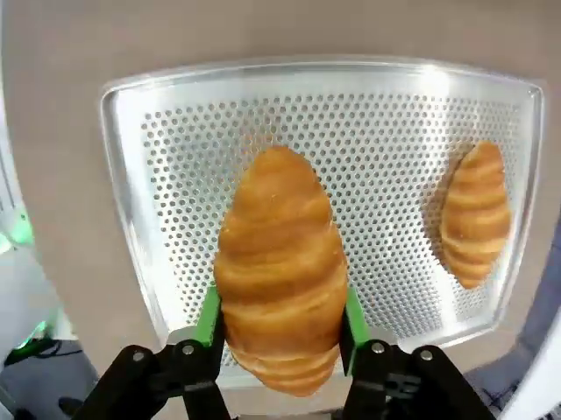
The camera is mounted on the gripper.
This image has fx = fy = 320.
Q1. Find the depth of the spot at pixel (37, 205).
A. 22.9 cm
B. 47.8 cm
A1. A

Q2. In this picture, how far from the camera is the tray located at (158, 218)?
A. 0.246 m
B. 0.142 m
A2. A

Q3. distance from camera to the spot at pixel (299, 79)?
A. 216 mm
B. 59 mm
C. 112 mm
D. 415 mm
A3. A

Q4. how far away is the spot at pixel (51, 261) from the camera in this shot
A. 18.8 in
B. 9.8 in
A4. B

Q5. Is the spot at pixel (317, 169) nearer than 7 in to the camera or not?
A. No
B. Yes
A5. A

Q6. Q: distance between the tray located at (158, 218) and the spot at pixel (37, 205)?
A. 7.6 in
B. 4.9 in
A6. B

